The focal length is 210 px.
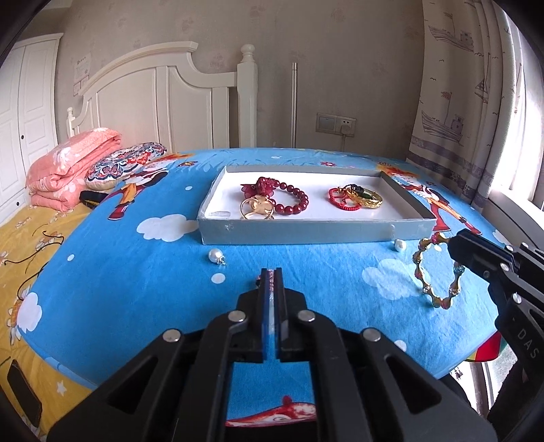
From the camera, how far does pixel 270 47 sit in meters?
0.668

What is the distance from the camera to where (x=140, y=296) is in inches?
5.99

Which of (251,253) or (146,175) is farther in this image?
(146,175)

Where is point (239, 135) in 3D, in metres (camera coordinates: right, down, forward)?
(-0.140, -0.385, 0.853)

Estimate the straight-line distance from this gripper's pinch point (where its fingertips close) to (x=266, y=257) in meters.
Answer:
0.073

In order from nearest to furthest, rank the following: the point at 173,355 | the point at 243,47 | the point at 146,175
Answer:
the point at 173,355 → the point at 146,175 → the point at 243,47

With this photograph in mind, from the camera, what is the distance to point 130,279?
0.547ft

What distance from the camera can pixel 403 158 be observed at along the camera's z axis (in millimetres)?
820

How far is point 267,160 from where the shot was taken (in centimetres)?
47.8

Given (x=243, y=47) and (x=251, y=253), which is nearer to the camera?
(x=251, y=253)

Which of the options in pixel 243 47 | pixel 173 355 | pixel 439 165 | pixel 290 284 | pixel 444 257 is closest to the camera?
pixel 173 355

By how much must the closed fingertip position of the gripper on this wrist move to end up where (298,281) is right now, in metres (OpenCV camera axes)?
(0.024, 0.015, 0.048)

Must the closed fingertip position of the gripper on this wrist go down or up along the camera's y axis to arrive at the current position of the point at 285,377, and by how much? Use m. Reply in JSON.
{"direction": "down", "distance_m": 0.063}

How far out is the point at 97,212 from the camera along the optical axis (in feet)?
0.889

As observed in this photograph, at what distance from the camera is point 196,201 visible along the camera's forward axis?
298mm

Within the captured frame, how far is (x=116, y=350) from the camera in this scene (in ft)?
0.342

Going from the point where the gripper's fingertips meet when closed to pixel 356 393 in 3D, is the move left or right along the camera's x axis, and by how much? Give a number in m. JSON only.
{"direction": "right", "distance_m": 0.023}

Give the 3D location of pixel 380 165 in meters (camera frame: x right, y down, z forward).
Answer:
(0.305, -0.161, 0.512)

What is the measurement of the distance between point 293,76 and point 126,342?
0.885 m

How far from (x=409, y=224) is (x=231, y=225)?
0.664ft

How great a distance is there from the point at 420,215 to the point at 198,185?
1.188 feet

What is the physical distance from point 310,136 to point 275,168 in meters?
0.617

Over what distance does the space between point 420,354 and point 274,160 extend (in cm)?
46.1

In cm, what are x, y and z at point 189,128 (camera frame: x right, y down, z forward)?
(-39.2, -45.5, 87.6)

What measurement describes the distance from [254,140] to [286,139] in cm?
14.1

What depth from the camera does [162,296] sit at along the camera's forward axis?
6.11 inches

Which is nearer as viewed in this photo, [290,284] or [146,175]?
[290,284]
